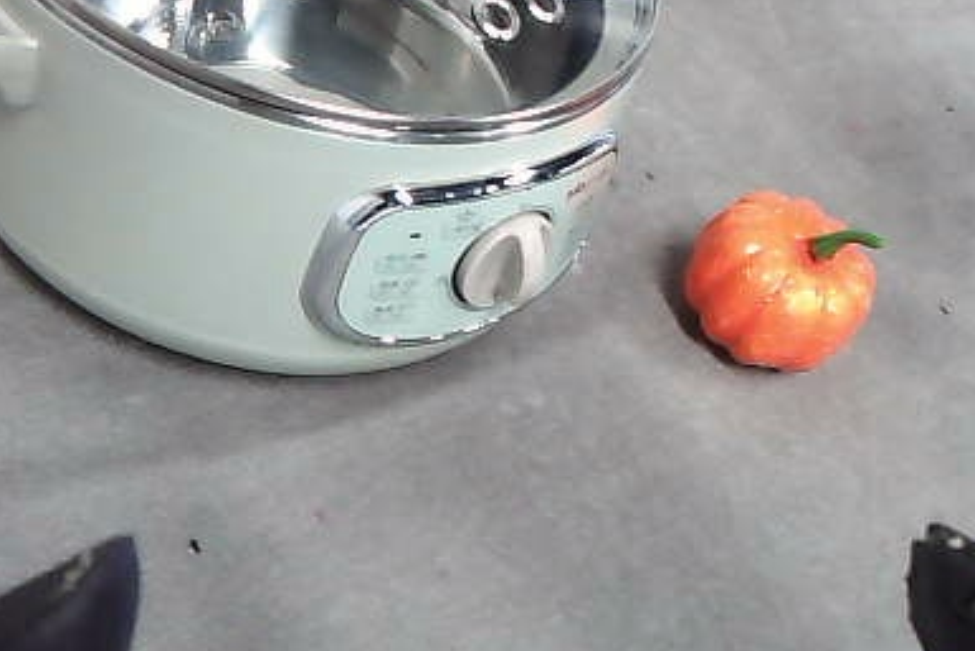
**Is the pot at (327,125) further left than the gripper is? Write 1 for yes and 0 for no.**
1

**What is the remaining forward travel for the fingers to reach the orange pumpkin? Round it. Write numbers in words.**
thirty-five centimetres

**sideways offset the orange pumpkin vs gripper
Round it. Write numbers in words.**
ten centimetres right

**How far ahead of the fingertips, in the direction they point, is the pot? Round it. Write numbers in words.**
twenty-one centimetres

